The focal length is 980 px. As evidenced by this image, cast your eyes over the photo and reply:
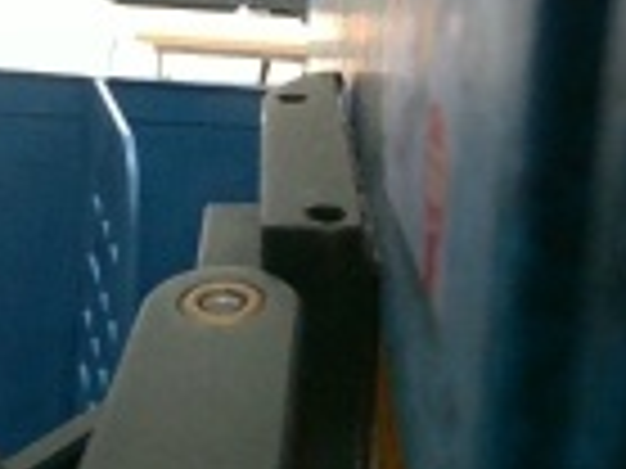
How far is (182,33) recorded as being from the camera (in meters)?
1.697

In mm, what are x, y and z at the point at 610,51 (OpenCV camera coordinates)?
(13, -8, 43)

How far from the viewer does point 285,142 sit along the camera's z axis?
0.115m

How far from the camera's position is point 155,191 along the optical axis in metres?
0.315

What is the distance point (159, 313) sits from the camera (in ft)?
0.272

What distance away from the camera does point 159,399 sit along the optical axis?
7.3 cm

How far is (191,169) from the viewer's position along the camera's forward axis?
316mm

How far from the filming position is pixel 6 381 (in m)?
0.320

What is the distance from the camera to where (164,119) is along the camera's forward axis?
30.7cm

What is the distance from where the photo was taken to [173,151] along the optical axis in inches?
12.27
